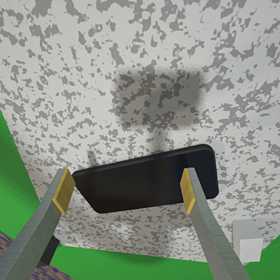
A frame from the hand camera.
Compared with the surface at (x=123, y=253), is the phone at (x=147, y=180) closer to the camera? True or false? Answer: true
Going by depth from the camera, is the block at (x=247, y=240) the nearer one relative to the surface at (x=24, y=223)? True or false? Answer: true
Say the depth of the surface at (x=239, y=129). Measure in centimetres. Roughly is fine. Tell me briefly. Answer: The camera sees the surface at (x=239, y=129) at a depth of 14 centimetres.
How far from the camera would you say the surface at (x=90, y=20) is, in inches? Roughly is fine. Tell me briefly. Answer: In this image, the depth of the surface at (x=90, y=20) is roughly 4 inches.
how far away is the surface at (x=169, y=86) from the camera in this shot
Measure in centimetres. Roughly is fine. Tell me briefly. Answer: The surface at (x=169, y=86) has a depth from the camera of 13 centimetres.
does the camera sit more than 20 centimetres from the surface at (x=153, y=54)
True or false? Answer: false
